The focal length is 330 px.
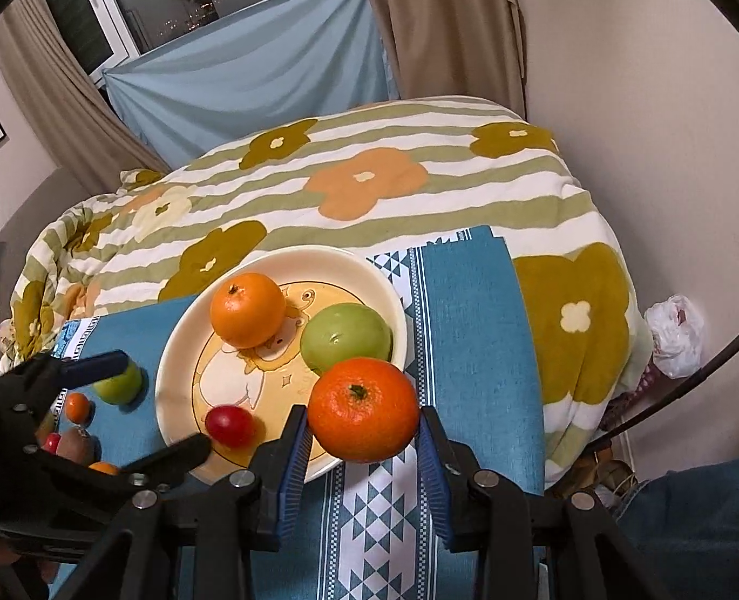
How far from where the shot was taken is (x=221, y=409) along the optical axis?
199 millimetres

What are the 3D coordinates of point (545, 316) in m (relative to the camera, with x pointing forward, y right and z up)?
(0.415, 0.245, -0.018)

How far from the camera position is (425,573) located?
13.6 centimetres

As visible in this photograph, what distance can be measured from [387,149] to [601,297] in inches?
24.66

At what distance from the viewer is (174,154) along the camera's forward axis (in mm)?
1367

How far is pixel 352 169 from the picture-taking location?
0.773m

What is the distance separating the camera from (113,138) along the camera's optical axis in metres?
1.131

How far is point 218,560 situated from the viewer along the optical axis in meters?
0.042

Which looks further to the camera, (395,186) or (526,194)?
(395,186)

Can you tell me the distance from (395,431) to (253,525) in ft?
0.176

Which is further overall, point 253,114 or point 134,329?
point 253,114

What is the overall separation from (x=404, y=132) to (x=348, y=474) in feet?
2.892

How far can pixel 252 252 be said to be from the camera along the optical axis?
65.3 cm

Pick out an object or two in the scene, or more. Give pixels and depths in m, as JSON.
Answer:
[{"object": "cream plate", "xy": [171, 374], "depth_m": 0.231}, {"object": "blue cloth", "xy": [468, 353], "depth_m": 0.214}]

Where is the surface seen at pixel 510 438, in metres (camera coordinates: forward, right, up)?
(0.170, 0.084, -0.080)

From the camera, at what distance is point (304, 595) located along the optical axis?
136 millimetres

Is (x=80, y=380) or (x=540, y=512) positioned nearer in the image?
(x=540, y=512)

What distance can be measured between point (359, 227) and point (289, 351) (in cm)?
43.8
